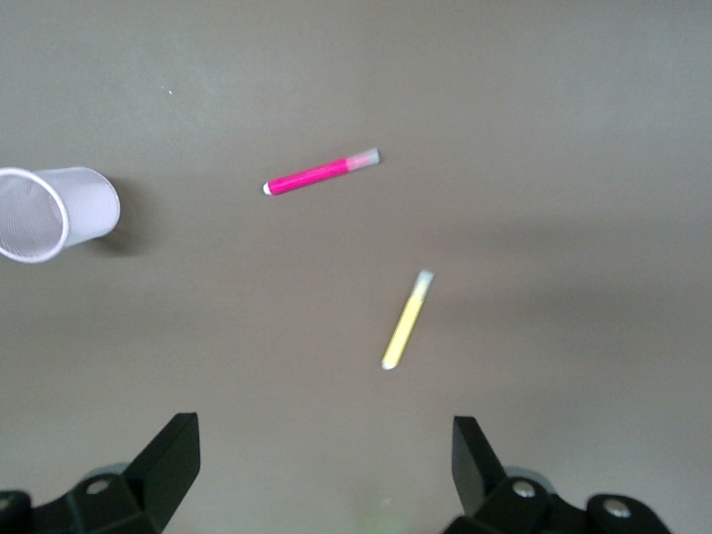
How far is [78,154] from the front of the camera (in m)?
0.488

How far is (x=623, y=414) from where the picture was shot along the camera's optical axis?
561 mm

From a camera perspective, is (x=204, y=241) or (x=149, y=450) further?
(x=204, y=241)

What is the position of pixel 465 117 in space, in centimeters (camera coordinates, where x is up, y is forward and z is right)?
(16.5, 46.8, 11.6)

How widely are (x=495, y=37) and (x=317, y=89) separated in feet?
0.637

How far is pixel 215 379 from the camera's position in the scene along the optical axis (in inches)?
22.12

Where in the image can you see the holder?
[50, 213]

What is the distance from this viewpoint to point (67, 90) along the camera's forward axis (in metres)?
0.470

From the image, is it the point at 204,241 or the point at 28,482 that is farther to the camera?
the point at 28,482

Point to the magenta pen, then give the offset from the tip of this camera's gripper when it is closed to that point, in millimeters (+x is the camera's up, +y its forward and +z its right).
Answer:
(323, 174), offset (166, 320, -29)

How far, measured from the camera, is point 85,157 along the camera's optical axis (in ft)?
1.603

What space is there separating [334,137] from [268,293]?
0.201 meters

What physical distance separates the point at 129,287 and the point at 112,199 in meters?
0.110

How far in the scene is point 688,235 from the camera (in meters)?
0.496

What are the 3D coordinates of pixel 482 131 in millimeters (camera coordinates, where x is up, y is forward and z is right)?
(150, 471, 136)

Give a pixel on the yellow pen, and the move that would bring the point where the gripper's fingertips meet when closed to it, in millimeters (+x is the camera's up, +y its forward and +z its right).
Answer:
[405, 320], offset (-4, 363, 68)

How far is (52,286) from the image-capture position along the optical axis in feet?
1.745

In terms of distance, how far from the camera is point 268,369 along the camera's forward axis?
55.6 centimetres

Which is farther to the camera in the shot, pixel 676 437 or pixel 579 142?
pixel 676 437

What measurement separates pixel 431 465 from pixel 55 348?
20.61 inches
